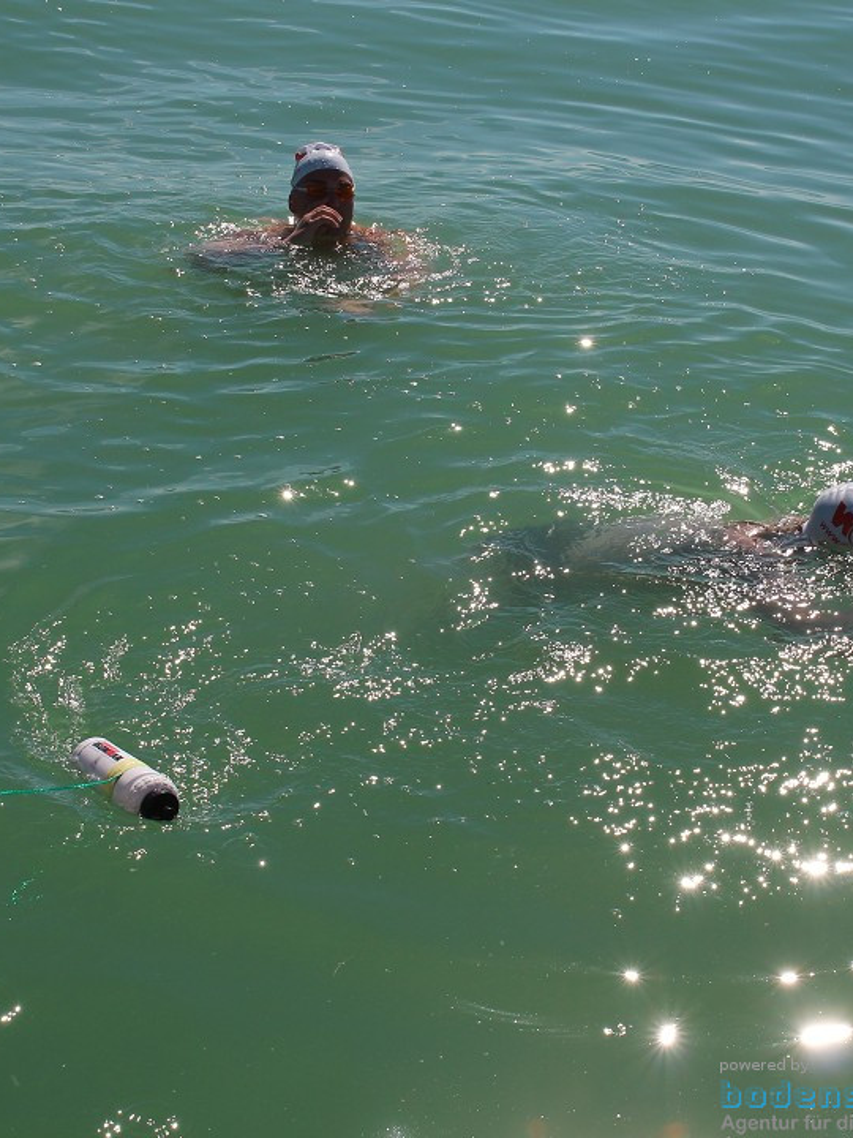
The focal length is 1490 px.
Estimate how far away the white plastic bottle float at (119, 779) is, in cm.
493.4
